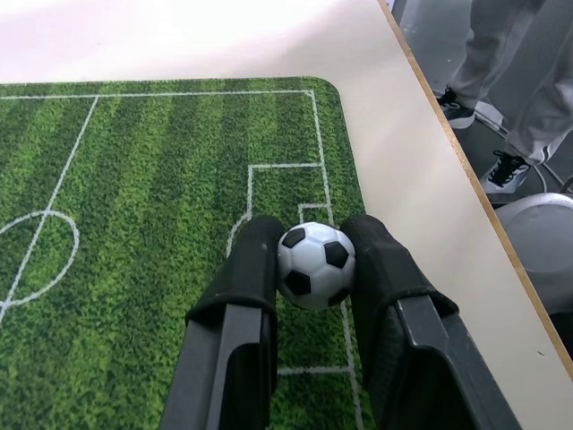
**Question:** What's the distance to the spot at pixel 225,145 from the camera position?
A) 0.093 metres
B) 0.160 metres
**Answer:** B) 0.160 metres

**Question:** What depth does the camera see the soccer ball near 315,265 at?
A) 0.039 metres
B) 0.165 metres
C) 0.342 metres
D) 0.080 metres
**Answer:** D) 0.080 metres

**Question:** Say the depth of the spot at pixel 495,224.
A) 0.015 metres
B) 0.031 metres
C) 0.131 metres
D) 0.064 metres
**Answer:** C) 0.131 metres

**Question:** What is the depth value of the spot at pixel 509,127?
A) 0.255 metres
B) 1.026 metres
C) 0.512 metres
**Answer:** B) 1.026 metres

**Question:** Depth reading at the spot at pixel 151,357?
A) 0.108 metres
B) 0.835 metres
C) 0.422 metres
D) 0.213 metres
**Answer:** A) 0.108 metres

**Question:** How far from the camera would you say the spot at pixel 379,39 is?
A) 0.128 metres
B) 0.208 metres
C) 0.079 metres
D) 0.049 metres
**Answer:** B) 0.208 metres

